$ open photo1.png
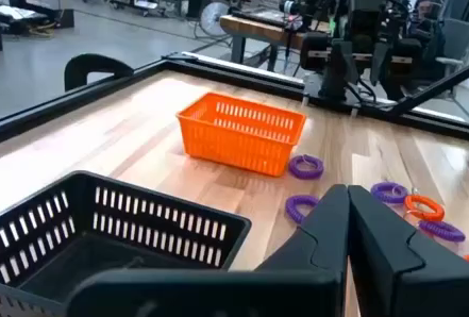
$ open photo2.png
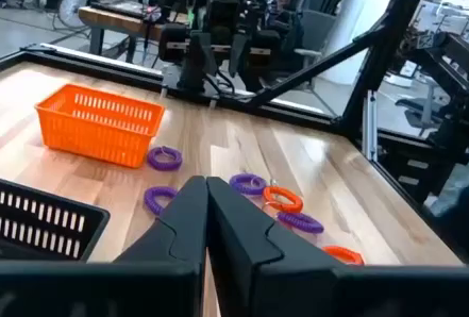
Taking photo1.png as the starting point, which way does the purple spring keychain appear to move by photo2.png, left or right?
left

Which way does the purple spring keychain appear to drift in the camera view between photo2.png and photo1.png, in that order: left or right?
right

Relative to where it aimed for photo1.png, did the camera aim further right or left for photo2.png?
right

